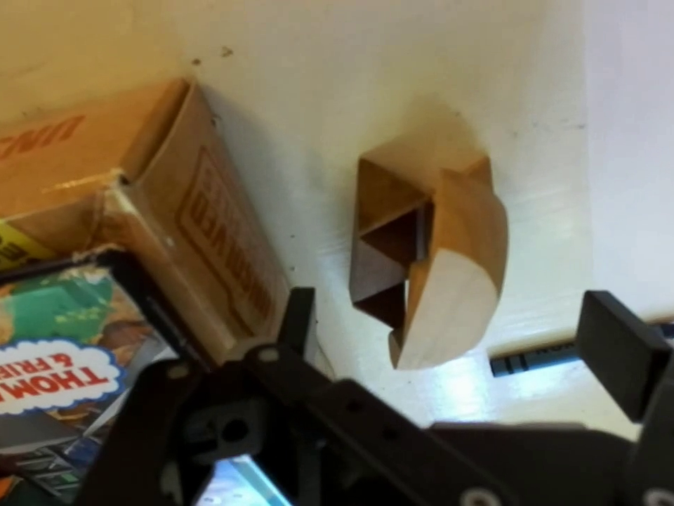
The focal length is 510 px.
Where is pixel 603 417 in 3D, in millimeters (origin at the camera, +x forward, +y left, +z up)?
(270, -141, -87)

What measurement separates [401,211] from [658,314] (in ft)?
0.45

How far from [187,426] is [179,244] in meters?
0.04

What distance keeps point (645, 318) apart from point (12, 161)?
9.22 inches

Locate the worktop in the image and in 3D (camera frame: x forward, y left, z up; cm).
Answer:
(316, 71), at (14.7, 0.6, 5.2)

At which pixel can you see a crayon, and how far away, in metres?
(534, 360), 0.231 metres

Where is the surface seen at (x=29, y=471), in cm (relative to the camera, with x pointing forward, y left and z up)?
(18.0, 10.6, -7.5)

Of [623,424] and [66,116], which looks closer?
[66,116]

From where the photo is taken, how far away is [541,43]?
141 millimetres

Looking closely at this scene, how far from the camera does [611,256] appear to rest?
194 mm

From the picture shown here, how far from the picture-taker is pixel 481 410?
266 mm

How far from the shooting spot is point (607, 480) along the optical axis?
82 mm

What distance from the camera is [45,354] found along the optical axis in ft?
0.44

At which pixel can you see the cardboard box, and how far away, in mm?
[225,259], 145 mm

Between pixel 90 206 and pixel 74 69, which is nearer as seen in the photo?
pixel 90 206

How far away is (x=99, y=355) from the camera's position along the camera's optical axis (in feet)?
0.44

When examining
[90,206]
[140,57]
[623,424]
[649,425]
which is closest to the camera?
[649,425]

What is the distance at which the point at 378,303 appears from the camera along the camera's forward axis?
183 millimetres

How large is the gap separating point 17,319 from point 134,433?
5.6 centimetres

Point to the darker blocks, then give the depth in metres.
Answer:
(390, 192), 0.160 metres

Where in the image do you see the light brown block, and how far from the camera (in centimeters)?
[460, 273], 13.9 centimeters

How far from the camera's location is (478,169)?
16.3cm
